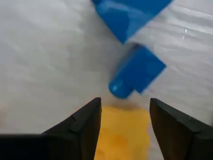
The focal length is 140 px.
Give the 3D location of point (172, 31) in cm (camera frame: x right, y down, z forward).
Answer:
(7.2, -5.2, 15.1)

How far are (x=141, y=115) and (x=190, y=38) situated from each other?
0.103m

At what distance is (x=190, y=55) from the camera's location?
15.8 cm

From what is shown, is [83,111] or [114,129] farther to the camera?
[114,129]

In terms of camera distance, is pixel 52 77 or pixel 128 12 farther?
pixel 52 77

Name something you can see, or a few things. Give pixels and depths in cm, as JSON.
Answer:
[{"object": "yellow brick", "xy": [120, 129], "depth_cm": 14.4}]

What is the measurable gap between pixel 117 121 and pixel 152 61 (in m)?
0.072

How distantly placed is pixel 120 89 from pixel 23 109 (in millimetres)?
130

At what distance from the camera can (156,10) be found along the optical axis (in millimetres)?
116

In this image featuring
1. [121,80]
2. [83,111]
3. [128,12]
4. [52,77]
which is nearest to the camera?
[83,111]

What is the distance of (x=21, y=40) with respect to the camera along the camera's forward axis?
159mm

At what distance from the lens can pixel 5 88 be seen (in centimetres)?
17.8

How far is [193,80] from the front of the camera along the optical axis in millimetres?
169

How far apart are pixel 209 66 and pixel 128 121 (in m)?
0.115

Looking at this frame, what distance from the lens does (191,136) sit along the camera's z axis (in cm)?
6.0

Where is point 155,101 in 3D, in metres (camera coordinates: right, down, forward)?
(0.034, 0.015, 0.098)

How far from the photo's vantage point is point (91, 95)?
0.179 m

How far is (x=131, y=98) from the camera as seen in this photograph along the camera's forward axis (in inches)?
7.03
